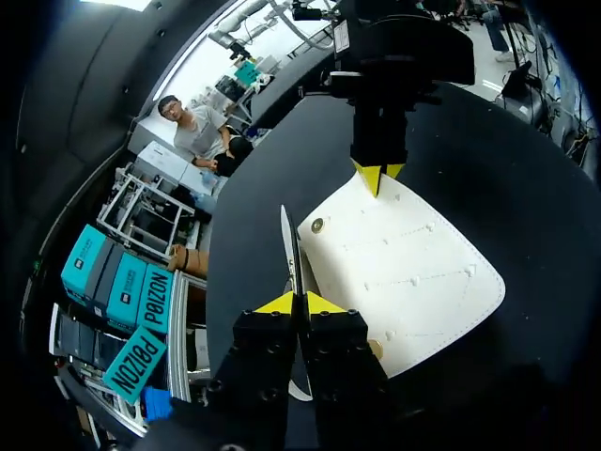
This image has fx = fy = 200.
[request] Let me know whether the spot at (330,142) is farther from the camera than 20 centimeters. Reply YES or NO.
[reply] YES
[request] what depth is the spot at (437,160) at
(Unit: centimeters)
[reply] 18.9 centimeters
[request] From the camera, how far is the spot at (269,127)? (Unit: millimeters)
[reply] 982 millimeters
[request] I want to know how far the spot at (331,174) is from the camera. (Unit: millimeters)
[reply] 313 millimeters
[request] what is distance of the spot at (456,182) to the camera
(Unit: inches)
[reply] 6.4 inches
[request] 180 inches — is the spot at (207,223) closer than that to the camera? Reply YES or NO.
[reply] YES
